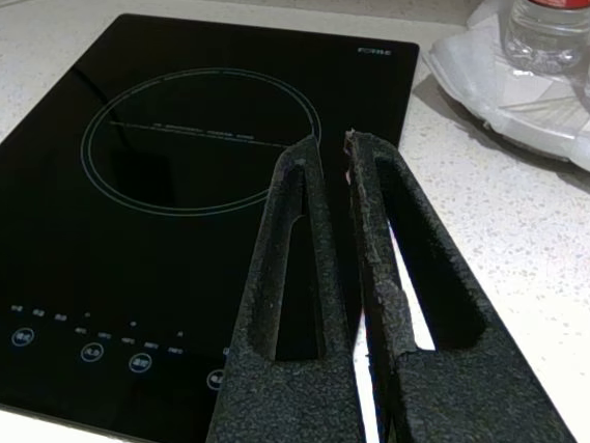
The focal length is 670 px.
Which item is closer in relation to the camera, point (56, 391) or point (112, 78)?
point (56, 391)

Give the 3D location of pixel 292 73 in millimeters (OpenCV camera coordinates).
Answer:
(-2, -133, 592)

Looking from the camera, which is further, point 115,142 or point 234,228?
point 115,142

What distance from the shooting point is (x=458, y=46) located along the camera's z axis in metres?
0.544

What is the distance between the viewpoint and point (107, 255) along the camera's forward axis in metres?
0.445

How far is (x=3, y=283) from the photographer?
0.431 m

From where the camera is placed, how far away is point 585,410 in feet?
1.201

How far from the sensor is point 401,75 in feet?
1.929

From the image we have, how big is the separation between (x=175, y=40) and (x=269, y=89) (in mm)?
129

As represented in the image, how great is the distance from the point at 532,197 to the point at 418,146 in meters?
0.095

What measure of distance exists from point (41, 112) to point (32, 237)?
152 mm

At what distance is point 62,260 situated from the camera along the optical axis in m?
0.442

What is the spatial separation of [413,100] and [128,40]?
28.6 centimetres

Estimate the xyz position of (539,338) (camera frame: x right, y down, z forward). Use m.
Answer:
(0.144, 0.069, 0.398)

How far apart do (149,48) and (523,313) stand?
0.421 m

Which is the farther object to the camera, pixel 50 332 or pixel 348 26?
pixel 348 26

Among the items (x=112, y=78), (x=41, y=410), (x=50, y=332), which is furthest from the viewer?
(x=112, y=78)

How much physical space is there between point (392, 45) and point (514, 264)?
272mm

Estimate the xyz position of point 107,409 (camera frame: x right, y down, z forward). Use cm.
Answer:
(-10.1, 10.1, 36.7)

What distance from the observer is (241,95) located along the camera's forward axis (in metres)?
0.571

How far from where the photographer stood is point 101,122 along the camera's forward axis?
0.550 metres

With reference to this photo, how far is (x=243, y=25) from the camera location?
0.657m

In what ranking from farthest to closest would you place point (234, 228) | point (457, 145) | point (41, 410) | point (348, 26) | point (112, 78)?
point (348, 26), point (112, 78), point (457, 145), point (234, 228), point (41, 410)
